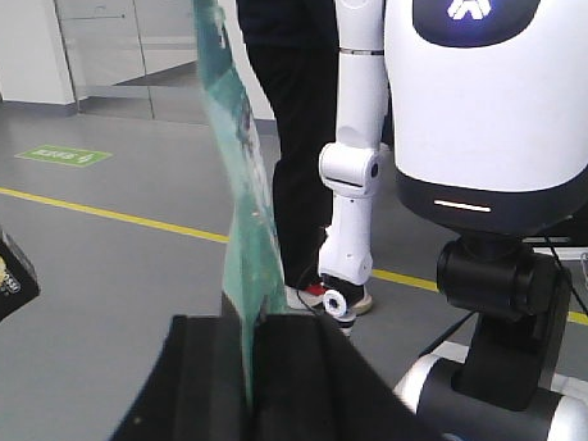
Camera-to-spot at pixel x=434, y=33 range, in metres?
Roughly 0.817 metres from the viewpoint.

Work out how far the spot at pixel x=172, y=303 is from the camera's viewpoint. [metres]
It's roughly 2.278 metres from the lens.

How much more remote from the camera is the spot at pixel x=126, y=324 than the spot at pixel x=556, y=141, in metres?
Looks like 1.361 metres.

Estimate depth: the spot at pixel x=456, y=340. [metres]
The depth is 1.457 metres.

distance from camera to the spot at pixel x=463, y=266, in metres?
Maybe 0.991 metres.

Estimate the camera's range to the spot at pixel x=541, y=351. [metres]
1.123 metres from the camera.

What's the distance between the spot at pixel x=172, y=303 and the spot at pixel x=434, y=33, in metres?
approx 1.676 metres

